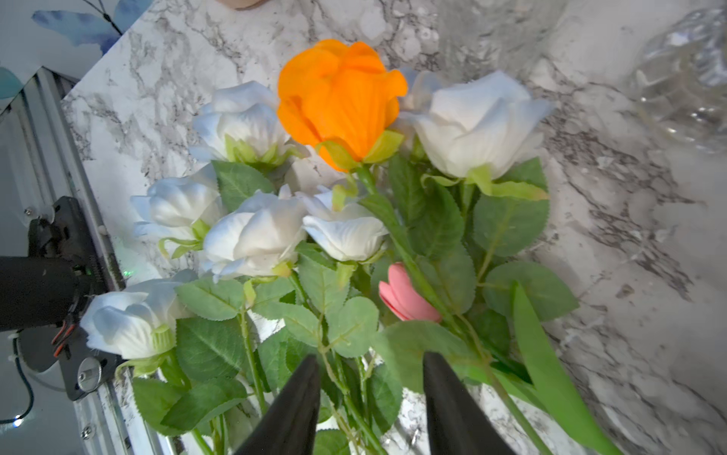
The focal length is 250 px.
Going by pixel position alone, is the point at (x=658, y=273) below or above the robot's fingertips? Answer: The point at (x=658, y=273) appears above the robot's fingertips in the picture.
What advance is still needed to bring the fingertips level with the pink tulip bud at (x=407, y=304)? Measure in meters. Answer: Approx. 0.051 meters.
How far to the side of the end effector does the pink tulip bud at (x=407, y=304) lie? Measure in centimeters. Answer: Close to 2.4 centimeters right.
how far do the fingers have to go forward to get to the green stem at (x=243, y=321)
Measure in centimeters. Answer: 9.0 centimeters in the pointing direction.
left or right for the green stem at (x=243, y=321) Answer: It's left for the green stem at (x=243, y=321).
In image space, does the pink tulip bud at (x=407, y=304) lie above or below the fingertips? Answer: In the photo, the pink tulip bud at (x=407, y=304) is above the fingertips.
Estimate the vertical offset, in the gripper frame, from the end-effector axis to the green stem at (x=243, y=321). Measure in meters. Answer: Move 0.070 meters down.
